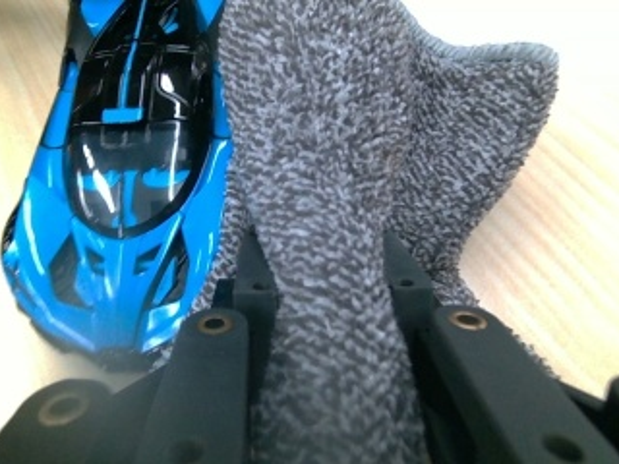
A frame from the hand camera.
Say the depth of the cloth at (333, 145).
80 millimetres or so.
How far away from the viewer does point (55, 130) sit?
It's about 122 millimetres away.
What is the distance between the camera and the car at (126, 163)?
115 millimetres from the camera.
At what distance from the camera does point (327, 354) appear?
About 65 millimetres from the camera.
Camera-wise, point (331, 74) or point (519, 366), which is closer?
I'd say point (519, 366).
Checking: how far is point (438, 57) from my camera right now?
Around 96 millimetres.
